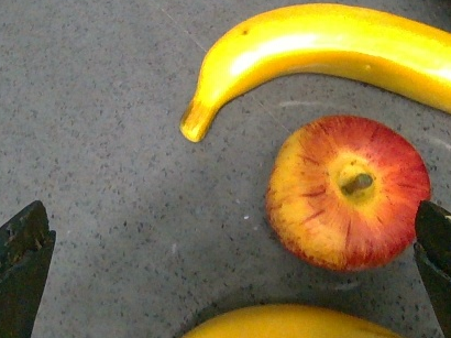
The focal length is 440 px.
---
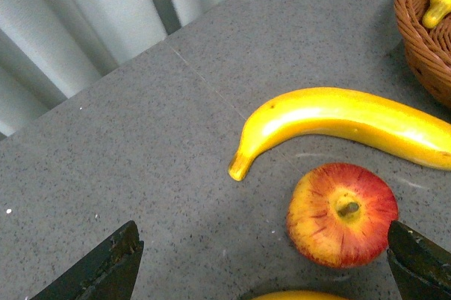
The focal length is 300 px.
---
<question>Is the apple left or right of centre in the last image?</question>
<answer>right</answer>
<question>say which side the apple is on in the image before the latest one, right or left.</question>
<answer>right</answer>
